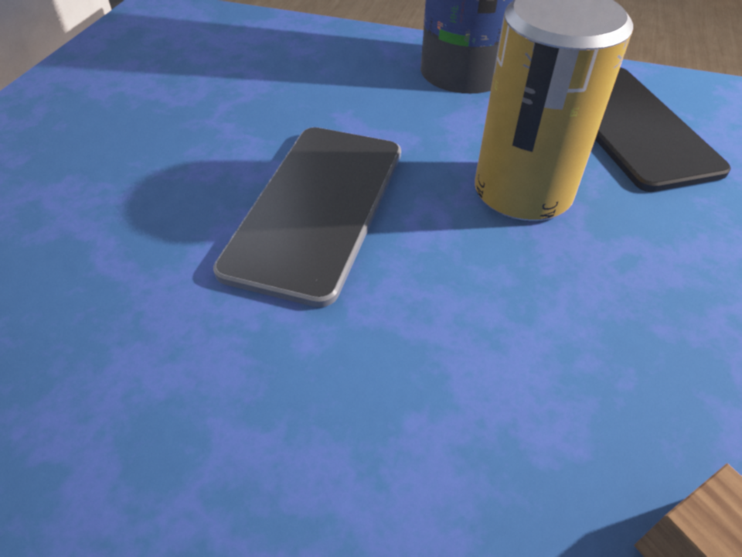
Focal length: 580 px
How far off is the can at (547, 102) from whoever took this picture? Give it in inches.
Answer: 12.2
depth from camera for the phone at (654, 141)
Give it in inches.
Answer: 16.6
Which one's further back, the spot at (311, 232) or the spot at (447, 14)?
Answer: spot at (447, 14)
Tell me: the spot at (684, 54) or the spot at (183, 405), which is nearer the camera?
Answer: spot at (183, 405)
